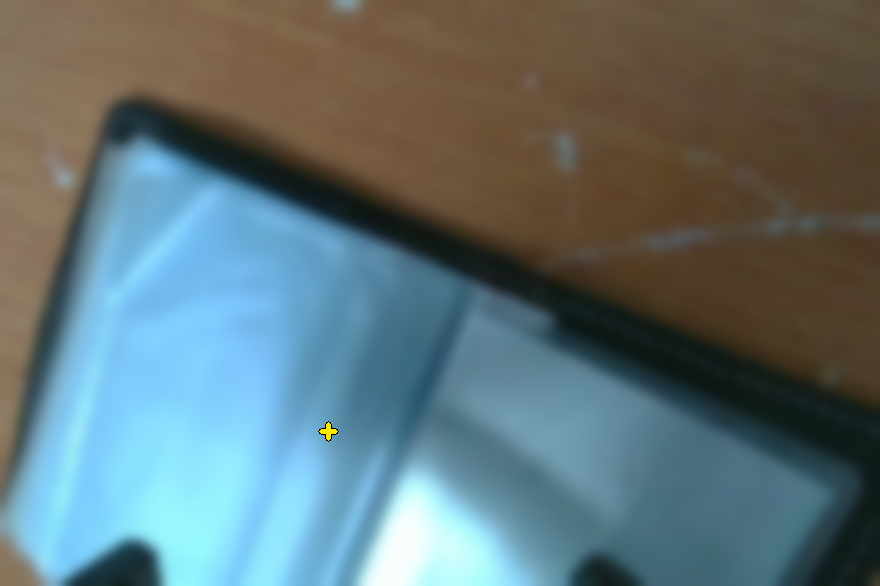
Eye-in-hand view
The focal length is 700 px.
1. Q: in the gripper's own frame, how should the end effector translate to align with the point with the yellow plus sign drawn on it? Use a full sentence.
Lining up the fingers on the point with the yellow plus sign drawn on it means moving them 0.8 cm to the left and 0.0 cm up.
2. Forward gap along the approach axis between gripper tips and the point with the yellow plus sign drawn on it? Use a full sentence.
In the gripper's forward direction, the gap from the tips to the point with the yellow plus sign drawn on it measures 3.4 cm.
